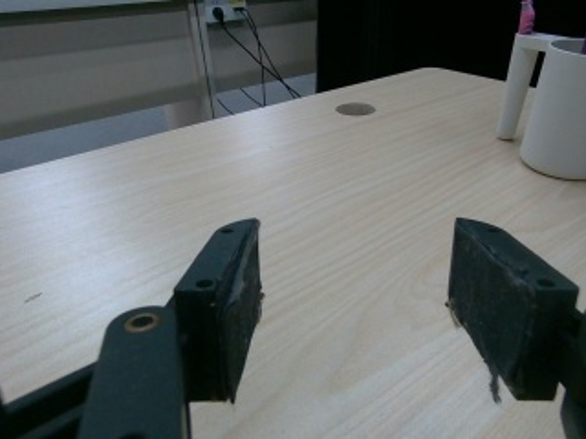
depth at the cup seen at (x=581, y=110) (mm):
277
camera range to pixel (x=293, y=311) (mm):
212
distance from pixel (x=77, y=107) to the cup seen at (x=581, y=110) (mm):
1500
lens-to-pixel (x=103, y=174) distance (mm):
362
measured depth of pixel (x=77, y=107) (mm):
1405
